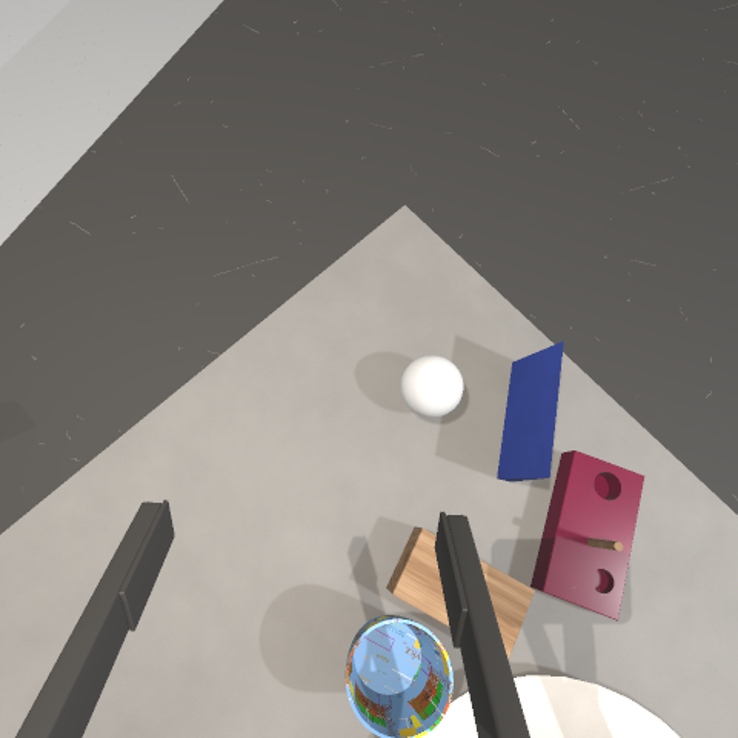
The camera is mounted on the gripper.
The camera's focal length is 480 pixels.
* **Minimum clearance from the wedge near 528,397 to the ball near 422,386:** 3.9 centimeters
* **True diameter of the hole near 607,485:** 1.7 centimeters
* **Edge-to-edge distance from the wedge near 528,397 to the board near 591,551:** 2.7 centimeters
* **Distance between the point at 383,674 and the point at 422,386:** 16.8 centimeters
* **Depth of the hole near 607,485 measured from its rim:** 1.3 centimeters
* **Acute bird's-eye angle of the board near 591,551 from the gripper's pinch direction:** 72 deg
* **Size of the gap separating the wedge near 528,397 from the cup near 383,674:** 10.2 centimeters
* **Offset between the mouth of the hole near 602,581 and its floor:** 0.6 centimeters
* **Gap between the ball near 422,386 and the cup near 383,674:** 11.6 centimeters
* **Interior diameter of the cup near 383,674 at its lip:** 5.2 centimeters
